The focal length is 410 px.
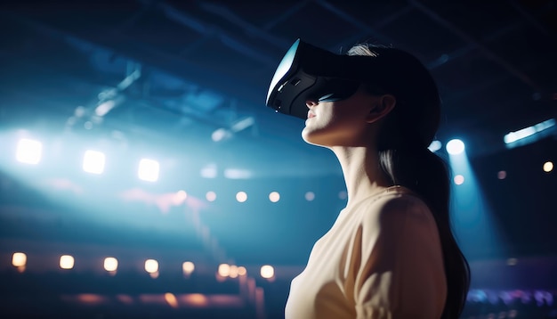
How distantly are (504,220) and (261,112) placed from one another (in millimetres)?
5993

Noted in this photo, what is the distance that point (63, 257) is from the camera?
10344mm

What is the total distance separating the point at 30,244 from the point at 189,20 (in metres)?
7.44

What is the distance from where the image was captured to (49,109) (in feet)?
29.6

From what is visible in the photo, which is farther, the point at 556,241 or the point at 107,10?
the point at 556,241

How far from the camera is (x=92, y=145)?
10.5 m

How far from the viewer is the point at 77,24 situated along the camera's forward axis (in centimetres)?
595

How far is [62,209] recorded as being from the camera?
34.7ft

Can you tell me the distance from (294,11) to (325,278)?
17.8ft

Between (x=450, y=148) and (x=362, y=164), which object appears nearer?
(x=362, y=164)

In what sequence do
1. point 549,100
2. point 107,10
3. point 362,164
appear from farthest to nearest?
point 549,100, point 107,10, point 362,164

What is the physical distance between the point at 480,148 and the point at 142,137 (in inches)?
313

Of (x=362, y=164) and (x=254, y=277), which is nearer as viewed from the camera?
(x=362, y=164)

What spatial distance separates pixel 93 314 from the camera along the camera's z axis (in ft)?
32.2

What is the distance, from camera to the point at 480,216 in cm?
973

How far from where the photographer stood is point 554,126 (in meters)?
7.98

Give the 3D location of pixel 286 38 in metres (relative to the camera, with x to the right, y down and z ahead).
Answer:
(0.12, -1.84, 6.34)

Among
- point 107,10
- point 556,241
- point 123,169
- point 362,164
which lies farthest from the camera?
point 123,169

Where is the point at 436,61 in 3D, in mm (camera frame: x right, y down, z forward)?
(2558, -1593, 6723)

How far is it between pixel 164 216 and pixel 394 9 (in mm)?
8865

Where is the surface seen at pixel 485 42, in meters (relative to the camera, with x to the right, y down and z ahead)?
(3.10, -1.75, 6.21)

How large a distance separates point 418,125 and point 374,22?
528 centimetres

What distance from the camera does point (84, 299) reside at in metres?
9.96
